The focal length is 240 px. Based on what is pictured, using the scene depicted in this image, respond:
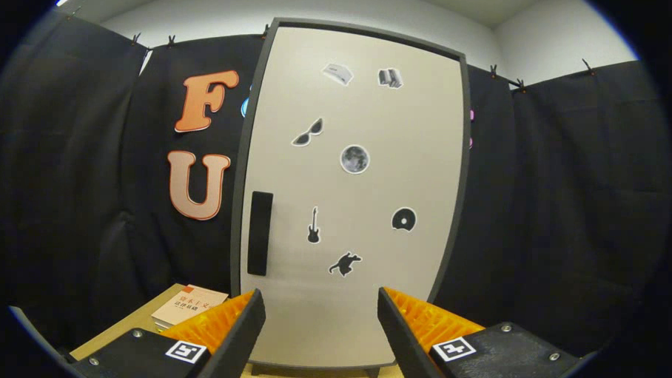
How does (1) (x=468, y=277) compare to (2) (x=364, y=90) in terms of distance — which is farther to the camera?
(1) (x=468, y=277)

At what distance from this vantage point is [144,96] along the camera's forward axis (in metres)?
0.778

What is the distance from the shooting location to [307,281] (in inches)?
13.29

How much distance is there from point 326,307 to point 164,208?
0.857 meters

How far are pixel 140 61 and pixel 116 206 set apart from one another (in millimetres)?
853

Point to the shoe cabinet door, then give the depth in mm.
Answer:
[350, 212], 333 mm

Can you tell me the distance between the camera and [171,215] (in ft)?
2.709

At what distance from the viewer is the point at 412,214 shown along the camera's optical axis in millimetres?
341

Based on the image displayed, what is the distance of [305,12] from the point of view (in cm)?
116.0

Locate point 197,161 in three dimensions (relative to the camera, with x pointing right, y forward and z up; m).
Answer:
(-0.532, 0.821, 0.124)

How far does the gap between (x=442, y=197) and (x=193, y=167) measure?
86.4 centimetres

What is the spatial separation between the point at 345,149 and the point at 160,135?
3.009ft

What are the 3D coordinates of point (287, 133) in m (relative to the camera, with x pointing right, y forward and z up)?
(-0.066, 0.320, 0.088)

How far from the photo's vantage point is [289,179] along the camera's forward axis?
32.4 centimetres

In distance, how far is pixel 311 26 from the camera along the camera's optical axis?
30.9cm

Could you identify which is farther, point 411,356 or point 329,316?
point 329,316

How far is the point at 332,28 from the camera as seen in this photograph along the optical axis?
1.028 ft

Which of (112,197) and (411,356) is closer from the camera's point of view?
(411,356)
